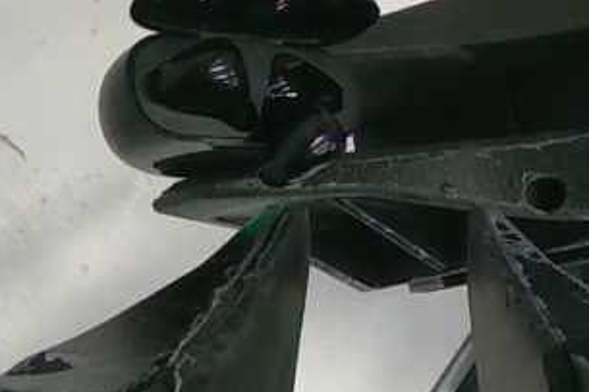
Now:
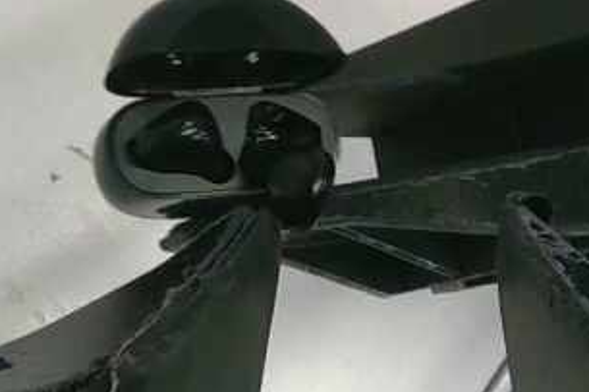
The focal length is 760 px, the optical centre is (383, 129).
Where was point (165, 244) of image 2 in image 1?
[159, 205]
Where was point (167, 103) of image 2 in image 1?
[192, 39]
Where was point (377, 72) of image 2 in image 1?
[395, 41]
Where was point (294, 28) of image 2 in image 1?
out of view
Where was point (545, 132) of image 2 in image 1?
[543, 123]
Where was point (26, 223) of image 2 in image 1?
out of view
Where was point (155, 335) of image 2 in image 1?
on the gripper
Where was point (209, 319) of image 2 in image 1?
on the gripper
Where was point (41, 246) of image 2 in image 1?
out of view
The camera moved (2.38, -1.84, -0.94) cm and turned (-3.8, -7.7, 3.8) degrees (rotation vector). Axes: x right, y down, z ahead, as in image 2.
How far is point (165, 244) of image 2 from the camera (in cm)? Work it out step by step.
In image 1: (159, 205)
Lens distortion: small
With the camera's turn undone = (159, 205) rotated by (3.8, 7.7, -3.8) degrees = (271, 164)
Disparity in x = 271 - 165 = 106 px
Pixels from centre = 271 - 383 = -112 px
Depth = (focal length × move right - pixels from centre × move ahead) / disparity = (760 × 2.38 - (-112) × (-0.94)) / 106 = (1808.8 - 105.28) / 106 = 1703.52 / 106 = 16.1 cm
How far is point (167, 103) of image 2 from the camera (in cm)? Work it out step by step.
In image 1: (192, 39)
Lens distortion: small
With the camera's turn undone = (192, 39) rotated by (3.8, 7.7, -3.8) degrees = (289, 0)
Disparity in x = 289 - 167 = 122 px
Pixels from centre = 289 - 383 = -94 px
Depth = (focal length × move right - pixels from centre × move ahead) / disparity = (760 × 2.38 - (-94) × (-0.94)) / 122 = (1808.8 - 88.36) / 122 = 1720.44 / 122 = 14.1 cm
